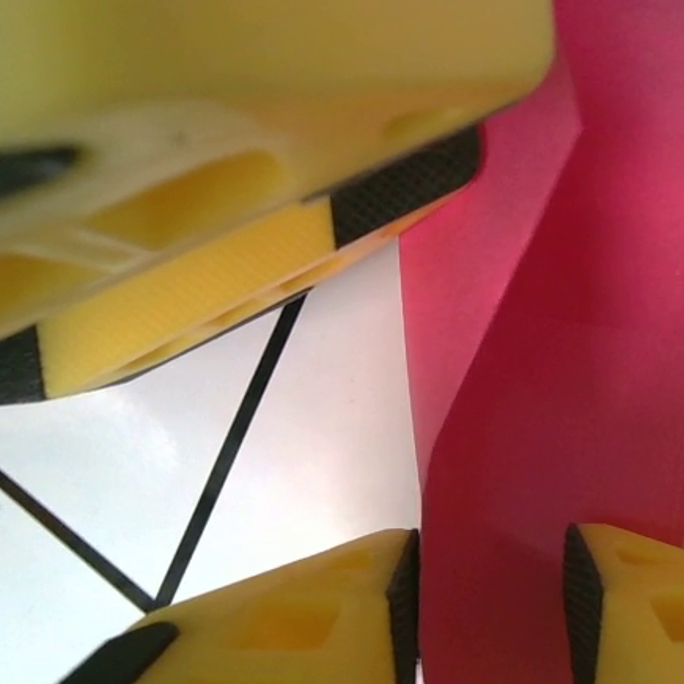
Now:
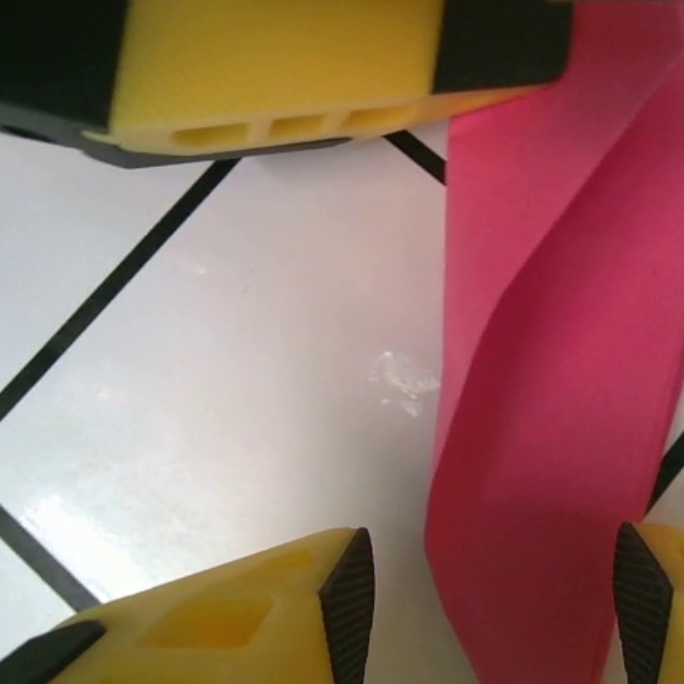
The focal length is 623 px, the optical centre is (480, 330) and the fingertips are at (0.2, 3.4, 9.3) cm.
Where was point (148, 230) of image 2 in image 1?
[257, 365]
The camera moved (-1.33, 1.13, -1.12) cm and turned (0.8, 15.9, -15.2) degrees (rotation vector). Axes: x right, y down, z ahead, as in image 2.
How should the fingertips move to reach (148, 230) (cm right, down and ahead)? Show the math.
In image 1: (257, 365)
Lens distortion: small
With the camera's turn undone = (257, 365) rotated by (-0.8, -15.9, 15.2) degrees = (33, 285)
Parallax in x = 33 - 148 = -115 px
Pixels from centre = 33 - 480 = -447 px
Depth = (focal length * move right - pixels from centre * move ahead) / parallax = (623 * (-1.33) - (-447) * (-1.12)) / (-115) = (-828.59 - 500.64) / (-115) = -1329.23 / (-115) = 11.6 cm
Right of the camera = (x - centre x) * depth / focal length = (148 - 480) * 11.6 / 623 = -6.2 cm
Down from the camera = (y - centre y) * depth / focal length = (230 - 330) * 11.6 / 623 = -1.9 cm
Offset = (right, down, depth) - fingertips = (-6.2, -1.9, 11.6) - (0.2, 3.4, 9.3) = (-6.4, -5.3, 2.3) cm
Is that point where the fingertips would close? no
